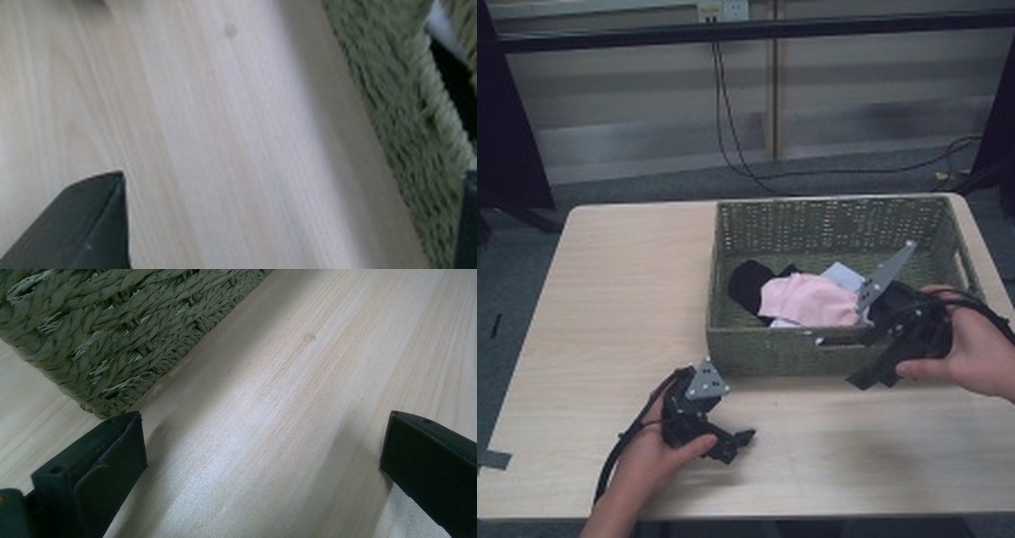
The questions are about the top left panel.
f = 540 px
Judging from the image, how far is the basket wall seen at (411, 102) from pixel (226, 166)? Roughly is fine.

3 inches

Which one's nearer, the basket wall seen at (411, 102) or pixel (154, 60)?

The basket wall seen at (411, 102)

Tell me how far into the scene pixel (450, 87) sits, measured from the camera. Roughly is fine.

8 inches

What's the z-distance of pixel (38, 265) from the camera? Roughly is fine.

3 inches

